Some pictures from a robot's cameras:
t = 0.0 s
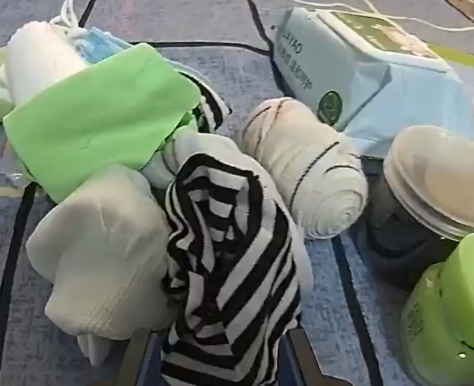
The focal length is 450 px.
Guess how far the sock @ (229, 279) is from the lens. I'd estimate 14.8 cm.
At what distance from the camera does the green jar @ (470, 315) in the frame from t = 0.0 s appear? I'd say 14.6 cm.
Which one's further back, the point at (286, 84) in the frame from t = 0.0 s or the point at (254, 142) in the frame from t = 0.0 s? The point at (286, 84) in the frame from t = 0.0 s is more distant.
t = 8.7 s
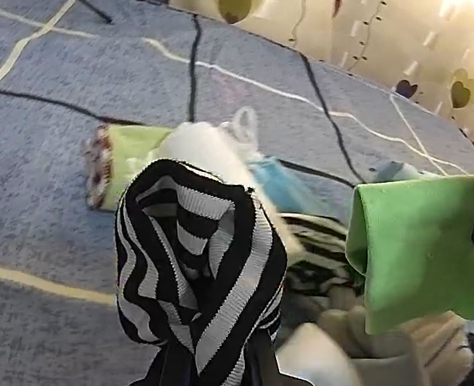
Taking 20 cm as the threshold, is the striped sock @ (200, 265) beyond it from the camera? Nope.
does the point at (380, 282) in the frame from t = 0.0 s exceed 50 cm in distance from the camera Nope.
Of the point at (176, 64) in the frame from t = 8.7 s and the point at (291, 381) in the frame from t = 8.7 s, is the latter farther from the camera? Nope.
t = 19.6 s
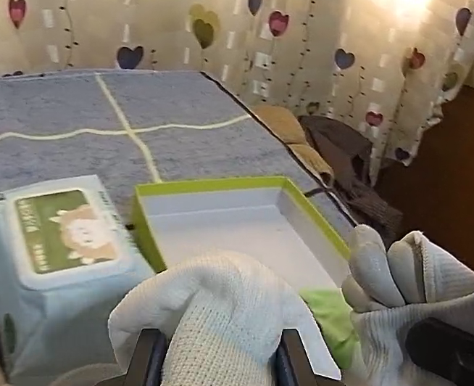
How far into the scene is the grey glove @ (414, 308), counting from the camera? It's roughly 14.9 cm from the lens.
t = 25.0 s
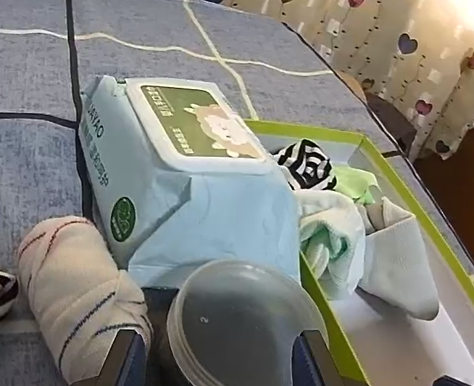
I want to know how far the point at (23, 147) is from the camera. Depth: 27.1 cm.
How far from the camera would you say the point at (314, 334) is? I'd estimate 11.4 cm.
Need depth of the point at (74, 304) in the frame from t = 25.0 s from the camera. I'd estimate 17.0 cm.
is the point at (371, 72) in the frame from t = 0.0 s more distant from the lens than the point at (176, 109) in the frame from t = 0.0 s Yep.
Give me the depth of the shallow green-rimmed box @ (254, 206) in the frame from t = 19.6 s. The shallow green-rimmed box @ (254, 206) in the frame from t = 19.6 s sits about 42.8 cm away.
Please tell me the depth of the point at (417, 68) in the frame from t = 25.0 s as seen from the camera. 93.6 cm, roughly.
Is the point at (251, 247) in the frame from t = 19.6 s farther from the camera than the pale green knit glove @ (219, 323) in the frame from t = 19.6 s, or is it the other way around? The point at (251, 247) in the frame from t = 19.6 s is more distant.
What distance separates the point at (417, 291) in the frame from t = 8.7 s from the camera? The depth is 15.9 cm.
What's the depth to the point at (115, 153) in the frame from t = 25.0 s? The point at (115, 153) in the frame from t = 25.0 s sits about 24.7 cm away.
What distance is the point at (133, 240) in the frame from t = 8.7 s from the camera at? 11.3 cm or so.
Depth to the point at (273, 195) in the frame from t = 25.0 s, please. Close to 23.6 cm.
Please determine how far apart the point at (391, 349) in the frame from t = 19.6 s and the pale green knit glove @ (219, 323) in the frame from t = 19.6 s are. About 8.4 cm.
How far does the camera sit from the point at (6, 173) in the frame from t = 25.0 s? The depth is 25.4 cm.
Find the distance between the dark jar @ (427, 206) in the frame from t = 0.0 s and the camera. Estimated at 18.0 cm.
